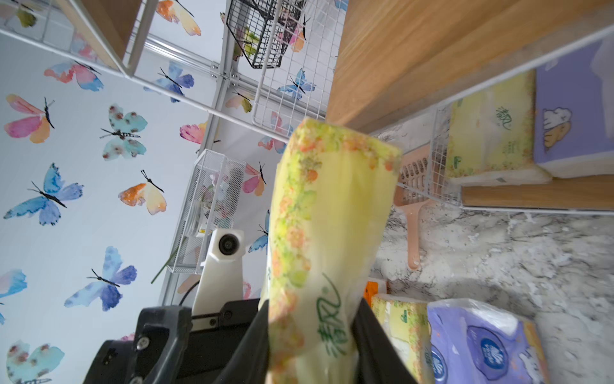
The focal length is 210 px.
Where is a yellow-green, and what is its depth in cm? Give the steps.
Position in the image: (337, 168)
Edge pixels: (269, 246), (369, 267)
Size in the image = √((369 - 269)² + (267 - 246)²) = 102 px
Physical size ≈ 3.5 cm
Distance = focal length · physical size / size in the image = 210 · 3.5 / 102 = 7.2 cm
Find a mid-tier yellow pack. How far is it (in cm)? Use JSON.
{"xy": [493, 116], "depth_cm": 24.9}
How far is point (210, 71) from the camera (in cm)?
68.2
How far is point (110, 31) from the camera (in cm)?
12.4
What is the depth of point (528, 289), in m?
0.237
